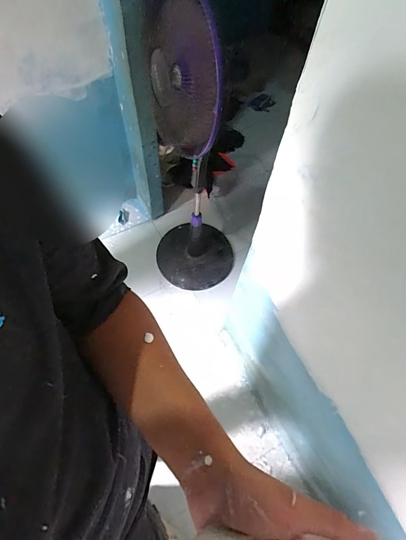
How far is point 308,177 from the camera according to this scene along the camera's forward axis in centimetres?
50.7

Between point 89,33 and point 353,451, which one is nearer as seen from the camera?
point 353,451

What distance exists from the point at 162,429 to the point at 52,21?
125.8 cm

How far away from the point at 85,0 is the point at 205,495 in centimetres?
127.2

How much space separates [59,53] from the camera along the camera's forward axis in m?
1.056

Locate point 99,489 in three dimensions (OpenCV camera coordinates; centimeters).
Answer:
(-9.7, 20.1, 32.4)

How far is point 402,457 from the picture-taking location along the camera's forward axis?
66.3 cm

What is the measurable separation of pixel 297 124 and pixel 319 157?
0.059m

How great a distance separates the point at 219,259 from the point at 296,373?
0.897 meters

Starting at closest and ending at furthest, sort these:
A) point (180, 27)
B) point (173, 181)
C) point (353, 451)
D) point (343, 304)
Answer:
point (343, 304), point (180, 27), point (353, 451), point (173, 181)

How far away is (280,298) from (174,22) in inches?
26.95

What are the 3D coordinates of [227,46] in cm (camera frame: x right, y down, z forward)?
(6.4, -57.2, 78.2)

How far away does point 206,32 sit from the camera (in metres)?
0.636

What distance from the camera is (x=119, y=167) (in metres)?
1.610

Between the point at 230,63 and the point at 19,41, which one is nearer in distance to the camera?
the point at 230,63

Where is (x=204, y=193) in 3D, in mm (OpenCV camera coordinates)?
(10, -454, 1874)

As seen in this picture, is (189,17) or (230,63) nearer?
(189,17)

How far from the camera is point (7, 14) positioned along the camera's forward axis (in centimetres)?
97.4

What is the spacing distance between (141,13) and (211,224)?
113.0cm

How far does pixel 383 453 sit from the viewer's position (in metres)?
0.722

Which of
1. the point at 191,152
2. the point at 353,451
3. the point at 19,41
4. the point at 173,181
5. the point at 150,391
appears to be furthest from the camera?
the point at 173,181

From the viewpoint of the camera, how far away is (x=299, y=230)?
0.602 meters

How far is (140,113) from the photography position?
3.976ft
